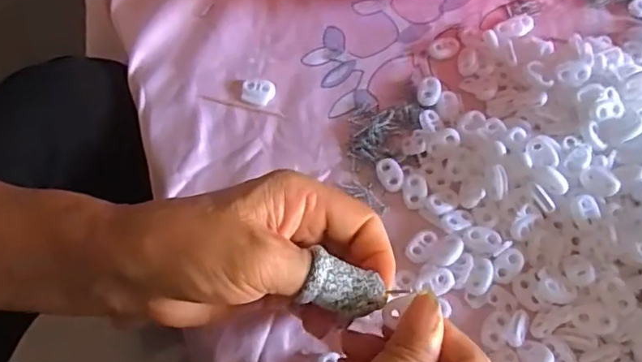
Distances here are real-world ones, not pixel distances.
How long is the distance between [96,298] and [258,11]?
244 mm

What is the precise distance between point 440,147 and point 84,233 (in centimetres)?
20.9

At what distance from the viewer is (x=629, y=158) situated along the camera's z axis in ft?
1.073

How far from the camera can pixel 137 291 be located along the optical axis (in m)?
0.251

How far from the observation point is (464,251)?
323mm

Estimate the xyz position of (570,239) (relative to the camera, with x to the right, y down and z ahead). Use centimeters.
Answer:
(15.0, 3.5, 32.2)

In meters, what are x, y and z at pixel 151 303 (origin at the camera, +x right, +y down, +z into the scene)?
(-0.076, 0.056, 0.255)

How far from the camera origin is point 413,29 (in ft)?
1.350

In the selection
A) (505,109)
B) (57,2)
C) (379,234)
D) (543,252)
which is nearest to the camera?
(379,234)

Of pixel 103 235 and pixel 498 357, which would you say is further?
pixel 498 357

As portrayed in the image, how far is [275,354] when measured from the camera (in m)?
0.303

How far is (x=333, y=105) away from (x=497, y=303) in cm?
17.0

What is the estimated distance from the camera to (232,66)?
0.399 meters

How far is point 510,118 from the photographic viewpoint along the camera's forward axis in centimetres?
36.2

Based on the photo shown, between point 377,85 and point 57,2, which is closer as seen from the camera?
point 377,85

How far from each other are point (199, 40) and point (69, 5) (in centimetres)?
50.3

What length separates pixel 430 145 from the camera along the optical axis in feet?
1.150

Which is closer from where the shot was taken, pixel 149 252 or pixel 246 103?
pixel 149 252

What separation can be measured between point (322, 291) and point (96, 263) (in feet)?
0.331

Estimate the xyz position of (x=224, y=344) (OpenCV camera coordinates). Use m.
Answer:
(-0.052, 0.090, 0.304)

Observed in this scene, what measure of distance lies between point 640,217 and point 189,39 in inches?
12.70

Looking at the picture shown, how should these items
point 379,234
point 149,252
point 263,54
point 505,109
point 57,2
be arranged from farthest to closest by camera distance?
1. point 57,2
2. point 263,54
3. point 505,109
4. point 379,234
5. point 149,252

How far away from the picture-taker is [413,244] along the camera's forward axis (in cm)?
32.6
